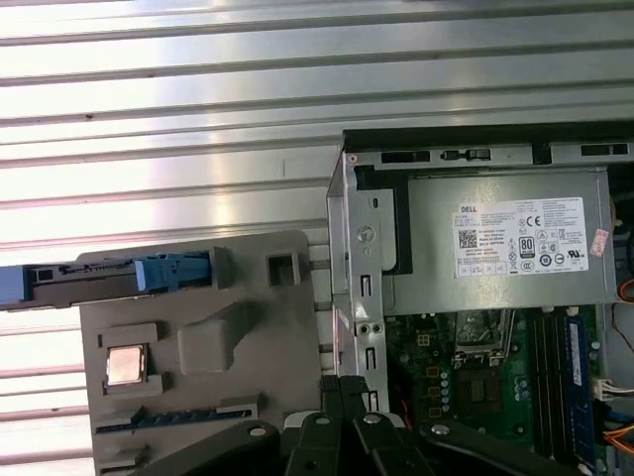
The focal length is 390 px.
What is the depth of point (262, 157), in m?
0.382
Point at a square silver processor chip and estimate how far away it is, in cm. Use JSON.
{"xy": [126, 361], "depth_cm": 35.4}
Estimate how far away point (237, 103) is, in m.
0.384
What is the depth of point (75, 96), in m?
0.382
